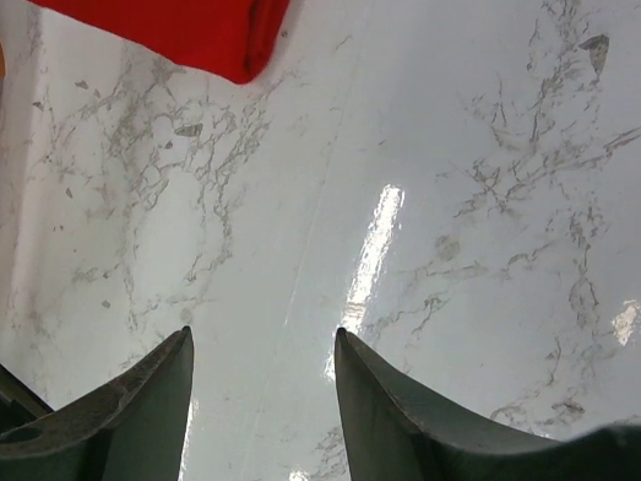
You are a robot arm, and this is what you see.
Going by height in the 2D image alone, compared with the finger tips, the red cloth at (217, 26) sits higher.
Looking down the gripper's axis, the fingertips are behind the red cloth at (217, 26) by 0.213 meters.
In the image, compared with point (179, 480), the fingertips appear higher.
